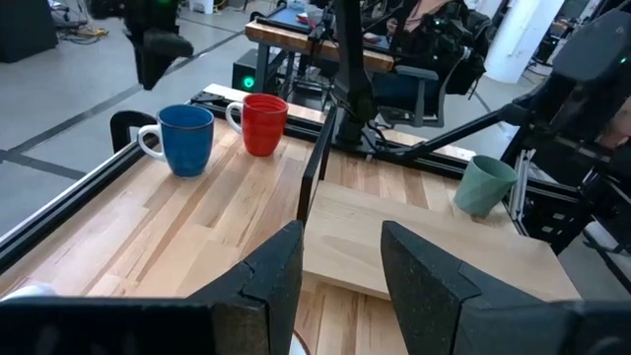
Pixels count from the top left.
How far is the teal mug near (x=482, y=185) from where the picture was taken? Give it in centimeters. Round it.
approximately 60 cm

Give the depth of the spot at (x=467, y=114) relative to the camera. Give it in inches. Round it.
approximately 137 in

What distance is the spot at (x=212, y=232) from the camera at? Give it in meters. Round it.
approximately 0.47 m

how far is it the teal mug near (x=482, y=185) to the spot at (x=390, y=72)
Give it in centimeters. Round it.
approximately 127 cm

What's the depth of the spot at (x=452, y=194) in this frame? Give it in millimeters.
approximately 691 mm

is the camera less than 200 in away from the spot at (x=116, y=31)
yep

